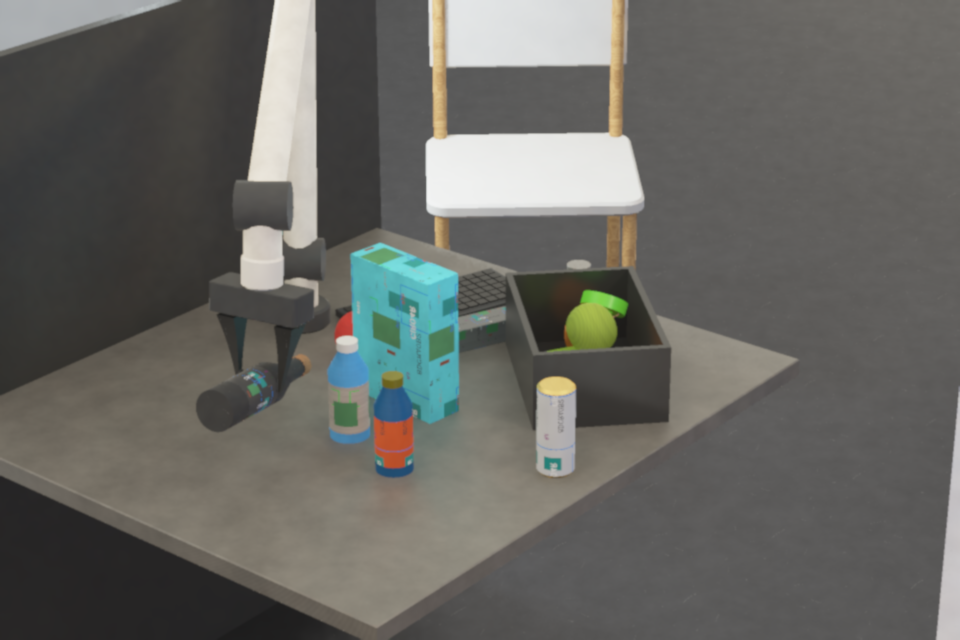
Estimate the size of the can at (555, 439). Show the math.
Real span ≈ 14.1 cm
Edges: (555, 477), (556, 377)
Span in pixels = √((556 − 555)² + (477 − 377)²) = 100 px
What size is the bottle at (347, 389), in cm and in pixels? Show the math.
Real span ≈ 15.7 cm
Edges: (346, 336), (350, 443)
Span in pixels = √((350 − 346)² + (443 − 336)²) = 107 px
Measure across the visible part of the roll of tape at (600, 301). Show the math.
Real span ≈ 6.6 cm
Edges: (583, 296), (625, 310)
Span in pixels = √((625 − 583)² + (310 − 296)²) = 44 px
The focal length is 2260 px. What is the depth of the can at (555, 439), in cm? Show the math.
Depth = focal length × real span ÷ span in pixels = 2260 × 14.1 ÷ 100 = 318.7 cm
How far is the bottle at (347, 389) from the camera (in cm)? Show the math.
Depth = focal length × real span ÷ span in pixels = 2260 × 15.7 ÷ 107 = 331.6 cm
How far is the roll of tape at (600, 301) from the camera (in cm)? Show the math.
Depth = focal length × real span ÷ span in pixels = 2260 × 6.6 ÷ 44 = 339.0 cm
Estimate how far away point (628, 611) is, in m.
4.00
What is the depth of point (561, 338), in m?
3.53
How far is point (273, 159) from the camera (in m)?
3.10
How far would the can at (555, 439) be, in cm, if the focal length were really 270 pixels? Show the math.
Depth = focal length × real span ÷ span in pixels = 270 × 14.1 ÷ 100 = 38.1 cm
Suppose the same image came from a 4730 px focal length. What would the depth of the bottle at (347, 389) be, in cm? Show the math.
Depth = focal length × real span ÷ span in pixels = 4730 × 15.7 ÷ 107 = 694.0 cm
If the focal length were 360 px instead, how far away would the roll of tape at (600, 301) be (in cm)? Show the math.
Depth = focal length × real span ÷ span in pixels = 360 × 6.6 ÷ 44 = 54.0 cm
